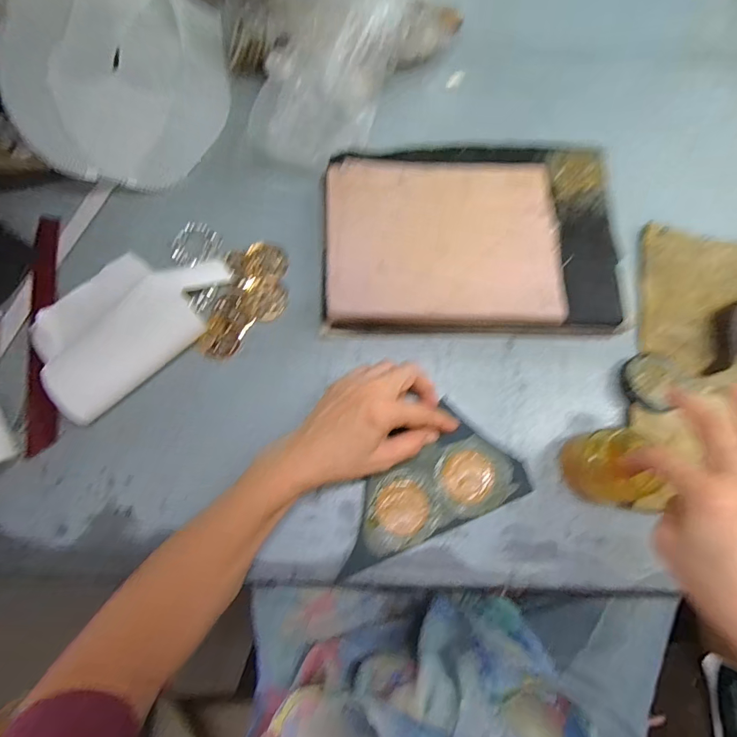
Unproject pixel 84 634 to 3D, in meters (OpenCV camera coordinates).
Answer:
(-0.209, 0.195, 0.289)

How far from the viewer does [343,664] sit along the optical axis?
386 mm

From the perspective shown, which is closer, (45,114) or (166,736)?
(45,114)

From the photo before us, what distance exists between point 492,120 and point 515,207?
23.2cm

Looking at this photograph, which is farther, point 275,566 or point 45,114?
point 45,114

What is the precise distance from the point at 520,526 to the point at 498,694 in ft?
0.464

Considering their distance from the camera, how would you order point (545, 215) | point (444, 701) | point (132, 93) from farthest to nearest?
point (132, 93) > point (545, 215) > point (444, 701)

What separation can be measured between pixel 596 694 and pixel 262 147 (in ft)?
2.216

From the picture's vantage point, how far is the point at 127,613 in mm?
288

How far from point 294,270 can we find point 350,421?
0.194 metres

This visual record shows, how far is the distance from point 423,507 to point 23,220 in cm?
51.7

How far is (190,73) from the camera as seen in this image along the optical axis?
1.597 ft

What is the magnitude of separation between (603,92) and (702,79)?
0.382 feet

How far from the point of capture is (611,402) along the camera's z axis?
38.6 centimetres

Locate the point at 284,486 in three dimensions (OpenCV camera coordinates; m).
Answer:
(-0.066, 0.093, 0.310)

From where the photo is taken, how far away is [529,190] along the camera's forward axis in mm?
402

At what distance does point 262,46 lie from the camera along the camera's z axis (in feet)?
1.545

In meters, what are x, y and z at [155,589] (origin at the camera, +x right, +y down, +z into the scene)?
(-0.160, 0.166, 0.294)

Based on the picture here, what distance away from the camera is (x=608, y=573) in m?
0.345

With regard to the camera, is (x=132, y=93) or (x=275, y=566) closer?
(x=275, y=566)

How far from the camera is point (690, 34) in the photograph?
53.3cm

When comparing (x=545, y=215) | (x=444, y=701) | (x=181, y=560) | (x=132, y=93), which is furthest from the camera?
(x=132, y=93)

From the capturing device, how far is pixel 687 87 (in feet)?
1.705
